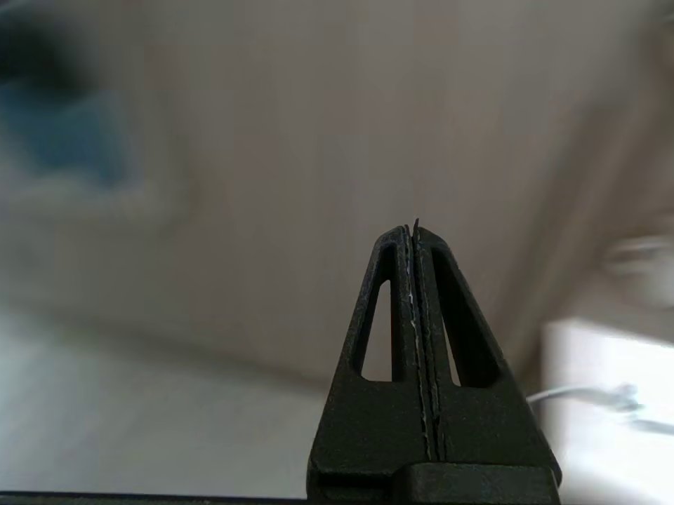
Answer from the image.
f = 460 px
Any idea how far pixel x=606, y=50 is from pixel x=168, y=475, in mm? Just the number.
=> 1235
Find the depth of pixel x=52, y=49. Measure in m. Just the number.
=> 0.671
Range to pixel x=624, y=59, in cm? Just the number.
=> 47.6
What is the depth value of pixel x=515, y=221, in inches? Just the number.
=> 26.7
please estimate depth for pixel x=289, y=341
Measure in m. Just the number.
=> 1.097
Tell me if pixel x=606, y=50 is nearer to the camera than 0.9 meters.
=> yes
